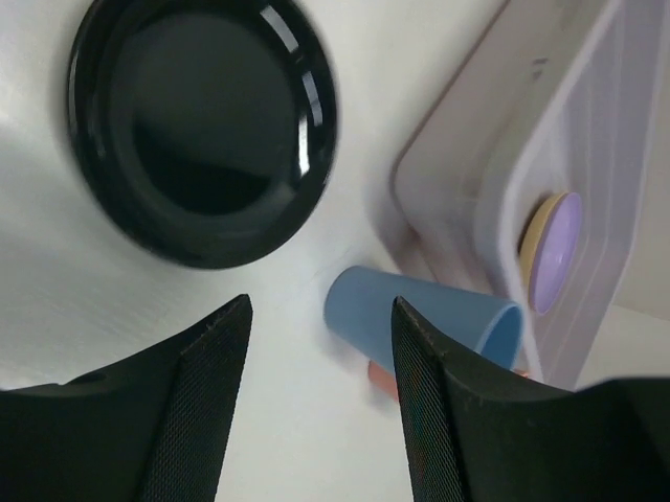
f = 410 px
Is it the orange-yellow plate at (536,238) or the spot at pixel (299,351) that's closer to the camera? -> The spot at pixel (299,351)
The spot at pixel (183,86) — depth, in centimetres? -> 19.5 cm
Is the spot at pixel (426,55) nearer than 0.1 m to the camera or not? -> No
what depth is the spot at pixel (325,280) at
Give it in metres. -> 0.315 m
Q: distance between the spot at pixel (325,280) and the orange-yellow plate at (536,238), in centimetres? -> 39.8 cm
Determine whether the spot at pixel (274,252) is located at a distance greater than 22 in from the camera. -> No
